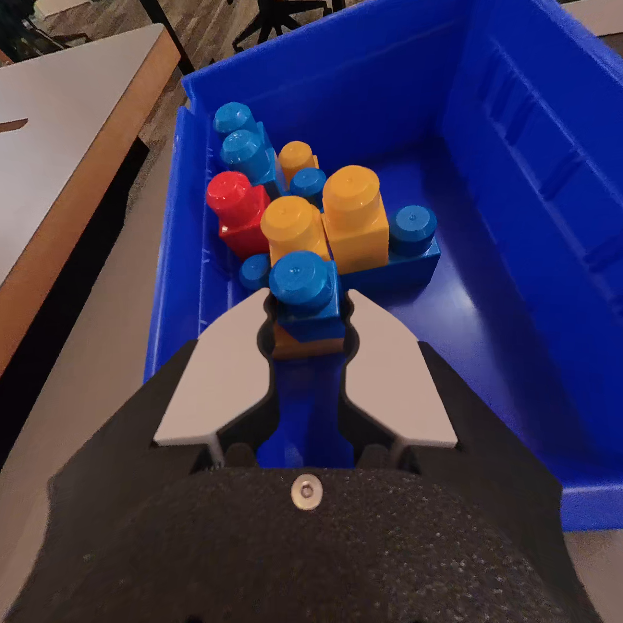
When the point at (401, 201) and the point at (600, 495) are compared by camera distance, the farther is the point at (401, 201).
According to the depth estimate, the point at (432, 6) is 0.168 meters from the camera.
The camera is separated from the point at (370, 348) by 0.090 meters.
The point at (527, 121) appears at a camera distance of 0.147 meters.
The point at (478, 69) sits 0.177 meters from the camera.
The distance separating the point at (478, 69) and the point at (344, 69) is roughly 0.092 meters.
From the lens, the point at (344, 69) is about 0.192 meters away.
